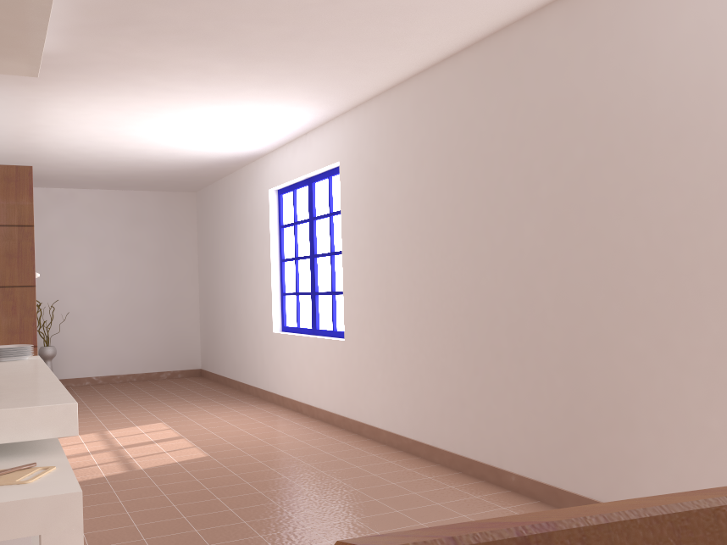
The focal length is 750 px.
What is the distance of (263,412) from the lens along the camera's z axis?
22.8 feet

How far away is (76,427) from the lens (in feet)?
7.45

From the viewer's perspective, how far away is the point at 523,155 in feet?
12.9

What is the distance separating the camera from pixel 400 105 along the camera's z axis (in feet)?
16.8

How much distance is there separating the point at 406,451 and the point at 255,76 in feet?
8.76

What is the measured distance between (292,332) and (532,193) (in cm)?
389

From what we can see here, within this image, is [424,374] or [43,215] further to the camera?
[43,215]

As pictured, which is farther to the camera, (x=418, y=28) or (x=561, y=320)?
(x=418, y=28)

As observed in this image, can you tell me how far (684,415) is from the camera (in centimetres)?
303

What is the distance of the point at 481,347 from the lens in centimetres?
430

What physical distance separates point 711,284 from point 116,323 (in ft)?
27.0

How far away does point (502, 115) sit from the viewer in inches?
161

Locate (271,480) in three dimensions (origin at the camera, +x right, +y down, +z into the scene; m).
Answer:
(-0.55, 1.23, 4.44)

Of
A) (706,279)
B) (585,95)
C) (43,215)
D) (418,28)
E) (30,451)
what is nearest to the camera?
(30,451)

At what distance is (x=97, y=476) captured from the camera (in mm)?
4658

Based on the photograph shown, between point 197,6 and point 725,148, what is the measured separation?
2449mm

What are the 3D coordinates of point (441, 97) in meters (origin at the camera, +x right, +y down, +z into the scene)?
(0.48, -1.08, 4.65)

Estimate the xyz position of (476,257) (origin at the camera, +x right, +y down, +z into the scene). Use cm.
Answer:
(65, -9, 433)

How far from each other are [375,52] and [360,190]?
1.44m

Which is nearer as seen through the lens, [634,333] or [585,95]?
[634,333]

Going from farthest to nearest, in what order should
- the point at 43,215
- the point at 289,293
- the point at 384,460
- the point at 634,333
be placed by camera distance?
the point at 43,215
the point at 289,293
the point at 384,460
the point at 634,333

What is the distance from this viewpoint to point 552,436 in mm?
3761

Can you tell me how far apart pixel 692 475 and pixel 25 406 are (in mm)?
2483
